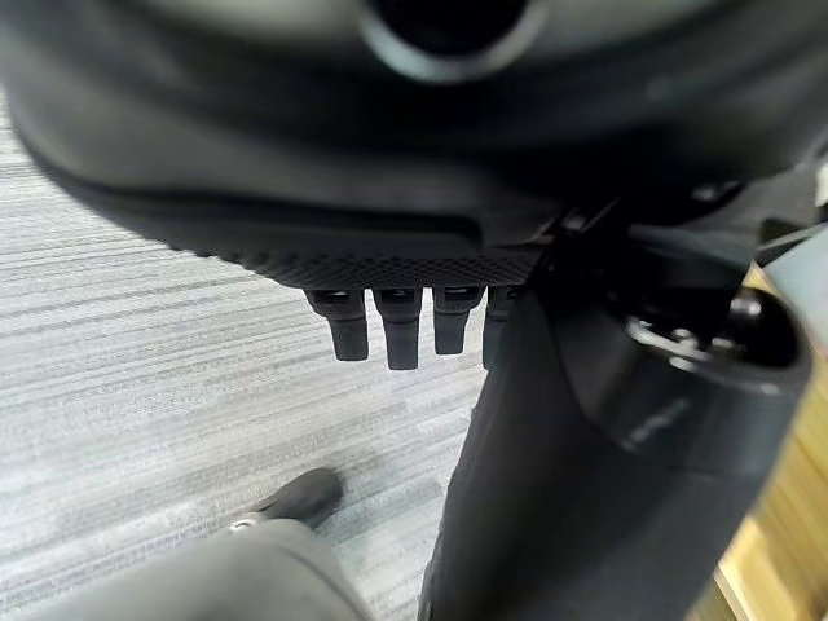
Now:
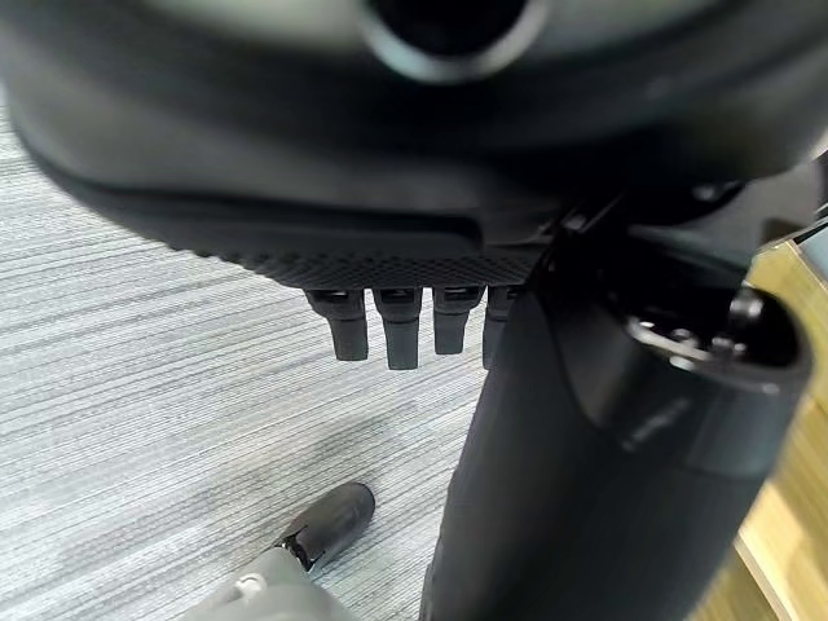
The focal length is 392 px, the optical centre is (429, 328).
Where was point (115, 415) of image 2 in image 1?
[124, 395]
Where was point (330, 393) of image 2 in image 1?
[327, 389]
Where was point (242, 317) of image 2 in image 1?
[249, 314]
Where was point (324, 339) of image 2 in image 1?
[324, 339]
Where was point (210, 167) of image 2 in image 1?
on the gripper
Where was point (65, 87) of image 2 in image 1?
on the gripper
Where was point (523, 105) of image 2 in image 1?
on the gripper
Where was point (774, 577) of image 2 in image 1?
[729, 570]
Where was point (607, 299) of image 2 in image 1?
on the gripper
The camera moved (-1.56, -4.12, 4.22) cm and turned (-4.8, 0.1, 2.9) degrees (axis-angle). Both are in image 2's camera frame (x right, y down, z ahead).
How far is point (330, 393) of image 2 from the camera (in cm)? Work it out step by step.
Same point in image 1: (327, 389)
Lens distortion: small
With the camera's turn undone = (327, 389) rotated by (4.8, -0.1, -2.9) degrees = (330, 361)
Shift in y = 361 − 393 = -32 px
Pixels from centre = 361 − 328 = 33 px
Depth = (focal length × move down − pixels from centre × move ahead) / shift = (392 × (-4.12) − 33 × 4.22) / (-32) = (-1615.04 − 139.26) / (-32) = -1754.3 / (-32) = 54.8 cm
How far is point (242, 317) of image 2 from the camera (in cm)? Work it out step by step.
Same point in image 1: (249, 314)
Lens distortion: small
With the camera's turn undone = (249, 314) rotated by (4.8, -0.1, -2.9) degrees = (246, 290)
Shift in y = 290 − 317 = -27 px
Pixels from centre = 290 − 328 = -38 px
Depth = (focal length × move down − pixels from centre × move ahead) / shift = (392 × (-4.12) − (-38) × 4.22) / (-27) = (-1615.04 − (-160.36)) / (-27) = -1454.68 / (-27) = 53.9 cm
